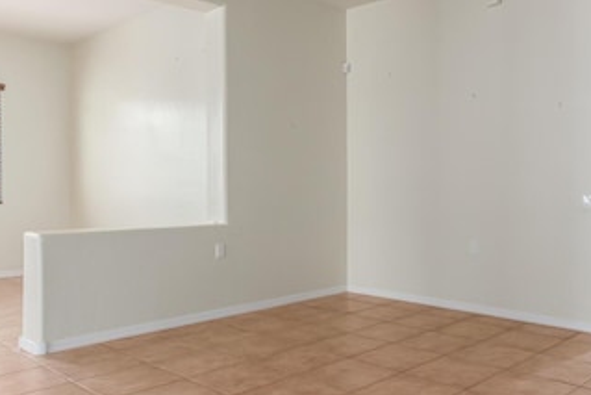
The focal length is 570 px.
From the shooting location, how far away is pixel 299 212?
574 cm

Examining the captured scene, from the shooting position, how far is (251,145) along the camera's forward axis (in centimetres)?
532

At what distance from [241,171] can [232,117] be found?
49 cm

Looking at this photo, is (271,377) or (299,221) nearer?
(271,377)

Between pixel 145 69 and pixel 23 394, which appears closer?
pixel 23 394

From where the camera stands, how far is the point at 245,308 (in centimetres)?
534

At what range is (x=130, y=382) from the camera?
3.57m

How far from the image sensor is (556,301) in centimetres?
437

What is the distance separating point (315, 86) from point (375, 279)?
2.09 m

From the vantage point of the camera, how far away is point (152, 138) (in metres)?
6.61

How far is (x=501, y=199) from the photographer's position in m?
4.75

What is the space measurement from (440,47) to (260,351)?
10.4ft

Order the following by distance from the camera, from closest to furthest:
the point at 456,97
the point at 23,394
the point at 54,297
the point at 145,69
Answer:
the point at 23,394 < the point at 54,297 < the point at 456,97 < the point at 145,69

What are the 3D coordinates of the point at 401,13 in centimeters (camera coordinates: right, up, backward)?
(107, 183, -554)

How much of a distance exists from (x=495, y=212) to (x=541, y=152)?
2.20ft

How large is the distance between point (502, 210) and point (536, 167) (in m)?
0.48

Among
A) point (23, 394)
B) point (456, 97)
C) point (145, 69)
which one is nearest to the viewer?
point (23, 394)

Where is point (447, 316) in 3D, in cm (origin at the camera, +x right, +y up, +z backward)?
(135, -105, -489)

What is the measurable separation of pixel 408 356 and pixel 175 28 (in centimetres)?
426

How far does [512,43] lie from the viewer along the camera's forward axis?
4.62 m

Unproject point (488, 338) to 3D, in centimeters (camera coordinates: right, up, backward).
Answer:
(146, -106, -414)

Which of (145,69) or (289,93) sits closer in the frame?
(289,93)

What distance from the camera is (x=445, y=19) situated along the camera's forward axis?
5.13 metres
